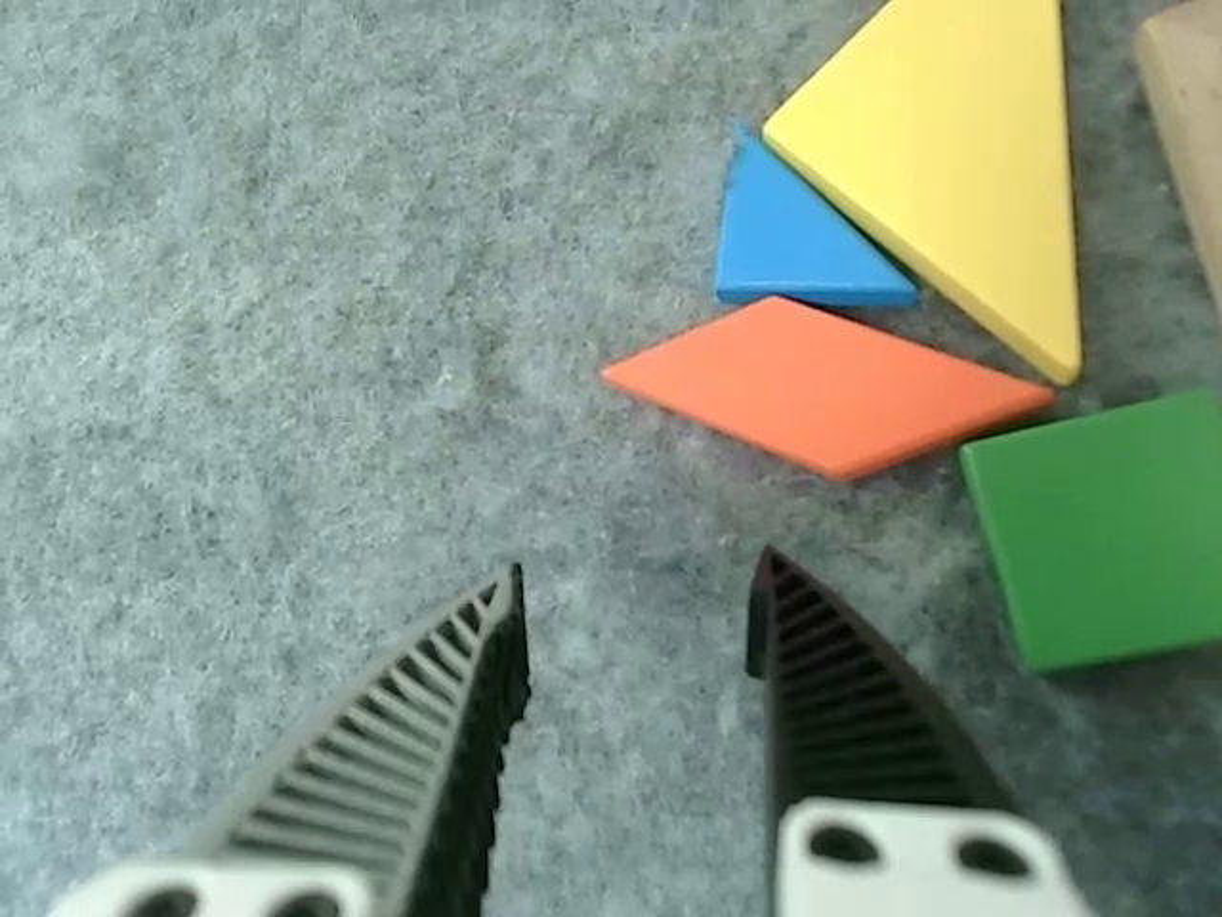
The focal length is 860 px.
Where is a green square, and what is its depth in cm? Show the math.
Pixel: (1100, 505)
Edge pixels: (1087, 417), (1142, 652)
Span in the image = sqrt((1142 - 1087)^2 + (652 - 417)^2) = 241 px
True span ≈ 3.1 cm
Depth = focal length * true span / span in the image = 860 * 3.1 / 241 = 11.1 cm
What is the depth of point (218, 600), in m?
0.178
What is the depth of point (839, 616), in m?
0.112
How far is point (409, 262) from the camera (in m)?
0.178
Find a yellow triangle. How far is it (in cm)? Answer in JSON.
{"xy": [930, 132], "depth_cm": 13.5}
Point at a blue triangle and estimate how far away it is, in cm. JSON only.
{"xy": [791, 247], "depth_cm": 14.2}
